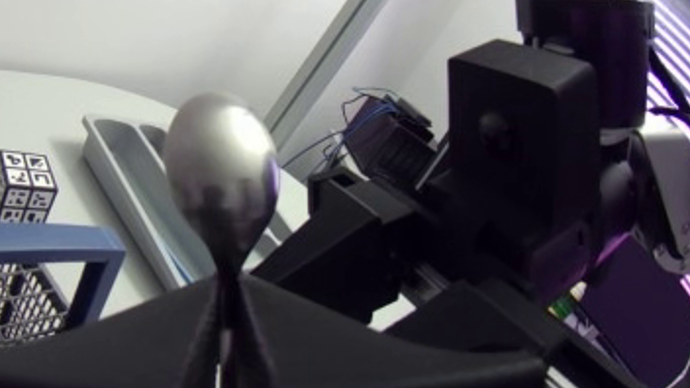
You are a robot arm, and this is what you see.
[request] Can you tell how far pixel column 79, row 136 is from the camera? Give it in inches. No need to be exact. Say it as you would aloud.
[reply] Twenty-three inches.
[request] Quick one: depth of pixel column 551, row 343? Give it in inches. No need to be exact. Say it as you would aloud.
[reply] Four inches.
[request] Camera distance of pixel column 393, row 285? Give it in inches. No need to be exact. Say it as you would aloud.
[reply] Six inches.
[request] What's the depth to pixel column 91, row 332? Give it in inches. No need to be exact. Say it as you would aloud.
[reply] Two inches.
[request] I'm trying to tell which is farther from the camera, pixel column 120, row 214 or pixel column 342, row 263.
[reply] Pixel column 120, row 214.
